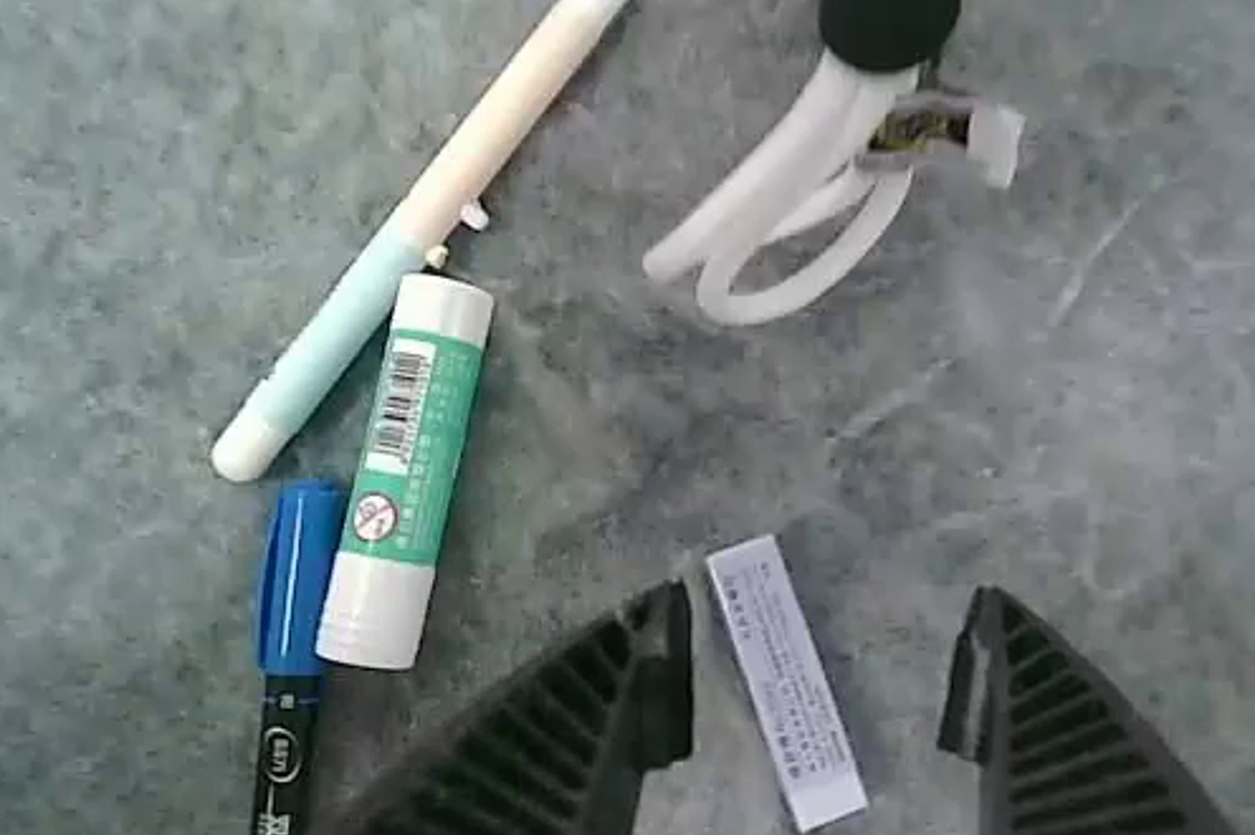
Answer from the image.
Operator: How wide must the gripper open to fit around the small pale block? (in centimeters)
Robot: 1.7 cm.
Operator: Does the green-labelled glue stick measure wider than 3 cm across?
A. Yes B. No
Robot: B.
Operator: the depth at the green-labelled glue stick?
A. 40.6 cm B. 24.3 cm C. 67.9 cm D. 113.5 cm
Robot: B.
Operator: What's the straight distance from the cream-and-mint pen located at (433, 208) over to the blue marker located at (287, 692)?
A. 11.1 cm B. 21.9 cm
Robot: A.
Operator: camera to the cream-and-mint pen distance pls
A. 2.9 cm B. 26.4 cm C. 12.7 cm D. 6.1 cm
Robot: B.
